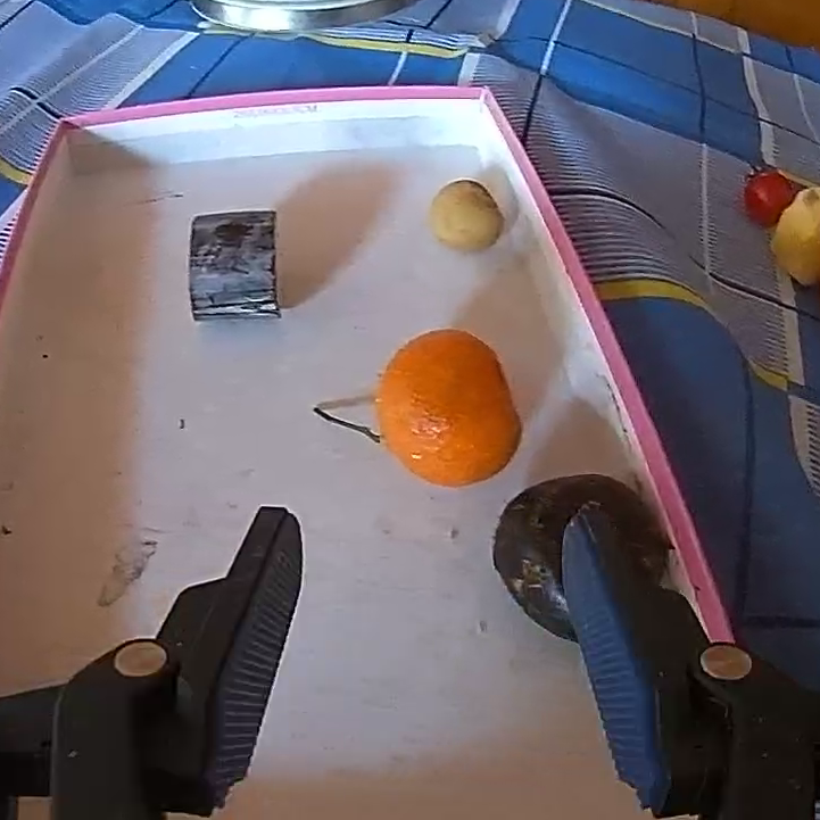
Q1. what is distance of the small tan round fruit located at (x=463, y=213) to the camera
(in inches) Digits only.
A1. 9.7

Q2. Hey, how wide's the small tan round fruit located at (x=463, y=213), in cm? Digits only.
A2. 2.5

